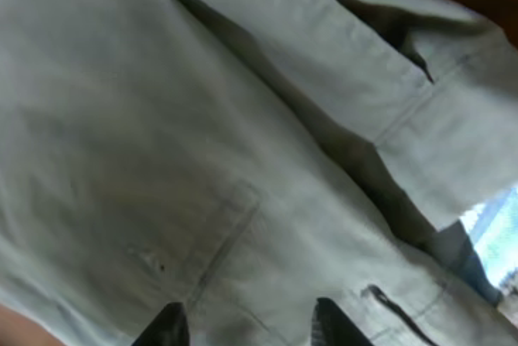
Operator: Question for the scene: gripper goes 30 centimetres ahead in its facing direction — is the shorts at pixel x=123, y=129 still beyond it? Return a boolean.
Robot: False
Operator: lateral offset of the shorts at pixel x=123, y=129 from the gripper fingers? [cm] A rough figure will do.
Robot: Left: 6 centimetres.
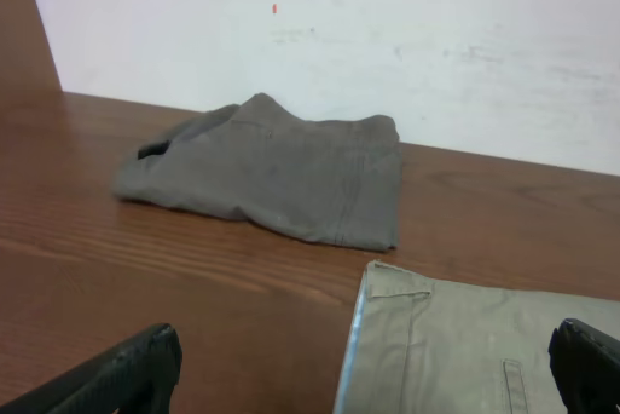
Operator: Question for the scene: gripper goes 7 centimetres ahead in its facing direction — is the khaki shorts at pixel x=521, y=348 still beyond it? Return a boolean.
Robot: True
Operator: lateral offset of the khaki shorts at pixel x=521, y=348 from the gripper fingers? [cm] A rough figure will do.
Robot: Right: 12 centimetres.
